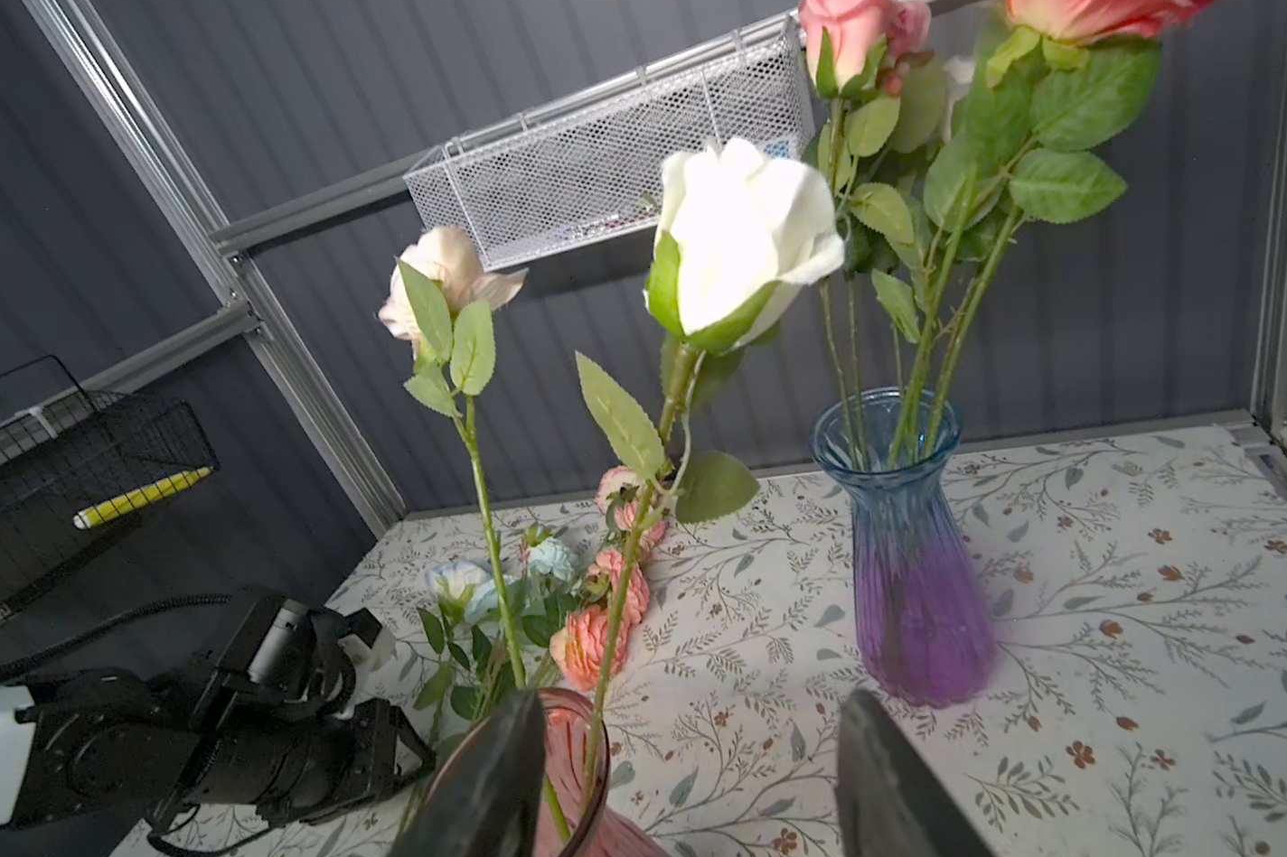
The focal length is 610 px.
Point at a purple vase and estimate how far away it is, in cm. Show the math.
Pixel: (924, 626)
Opposite edges: (874, 389), (949, 703)
Apparent size = √((949 - 874)² + (703 - 389)²) = 323 px
Real size ≈ 22.4 cm
Depth = focal length · real size / apparent size = 610 · 22.4 / 323 = 42.3 cm
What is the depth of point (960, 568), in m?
0.427
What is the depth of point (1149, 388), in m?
0.650
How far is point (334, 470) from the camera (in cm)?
97.4
